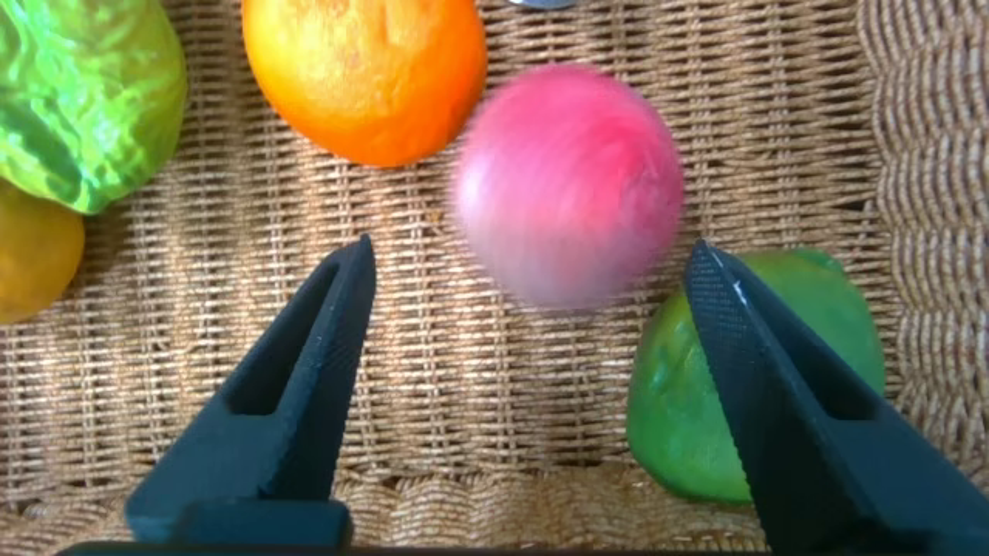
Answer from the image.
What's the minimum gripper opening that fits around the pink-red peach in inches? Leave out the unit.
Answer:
2.7
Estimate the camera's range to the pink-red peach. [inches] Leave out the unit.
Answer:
5.3
